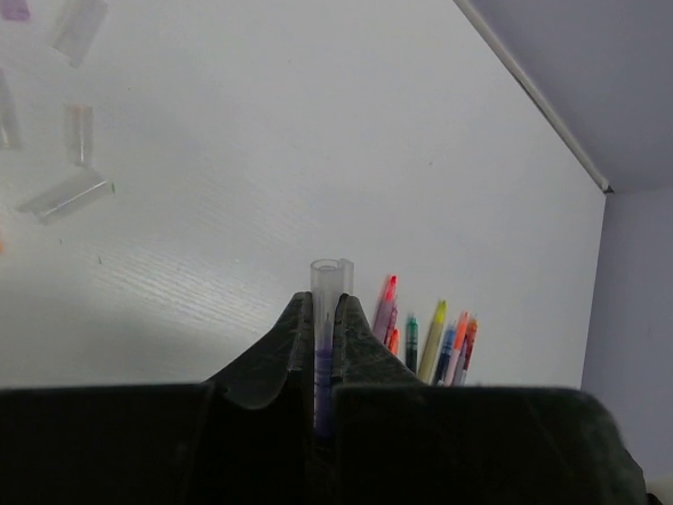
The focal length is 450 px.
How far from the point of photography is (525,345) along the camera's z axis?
0.571m

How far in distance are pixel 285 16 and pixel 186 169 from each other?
0.494 feet

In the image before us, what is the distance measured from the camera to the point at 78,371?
0.251 metres

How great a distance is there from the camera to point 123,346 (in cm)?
26.7

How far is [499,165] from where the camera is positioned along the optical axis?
544 mm

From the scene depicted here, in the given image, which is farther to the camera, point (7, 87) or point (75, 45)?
point (75, 45)

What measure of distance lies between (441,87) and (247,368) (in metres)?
0.453

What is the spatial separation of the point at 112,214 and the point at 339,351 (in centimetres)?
22.0

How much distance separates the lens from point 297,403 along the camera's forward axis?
7.9cm

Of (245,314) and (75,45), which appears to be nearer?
(75,45)

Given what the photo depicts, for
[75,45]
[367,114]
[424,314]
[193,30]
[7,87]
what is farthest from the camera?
[424,314]

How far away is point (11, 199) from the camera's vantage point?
9.21 inches

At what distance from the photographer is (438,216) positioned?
0.464m

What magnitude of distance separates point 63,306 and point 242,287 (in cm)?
11.1

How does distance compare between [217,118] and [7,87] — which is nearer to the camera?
[7,87]

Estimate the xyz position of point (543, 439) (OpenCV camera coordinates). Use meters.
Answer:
(0.015, 0.013, 0.031)

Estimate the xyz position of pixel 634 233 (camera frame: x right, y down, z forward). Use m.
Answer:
(0.516, -0.033, 0.757)

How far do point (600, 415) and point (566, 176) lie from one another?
2.389ft

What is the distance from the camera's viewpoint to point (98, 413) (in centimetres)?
3.3

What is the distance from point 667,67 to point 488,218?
288mm

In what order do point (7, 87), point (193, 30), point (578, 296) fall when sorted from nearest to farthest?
point (7, 87) < point (193, 30) < point (578, 296)

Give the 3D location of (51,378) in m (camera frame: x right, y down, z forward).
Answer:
(-0.155, 0.069, 0.243)

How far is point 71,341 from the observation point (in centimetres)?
25.0
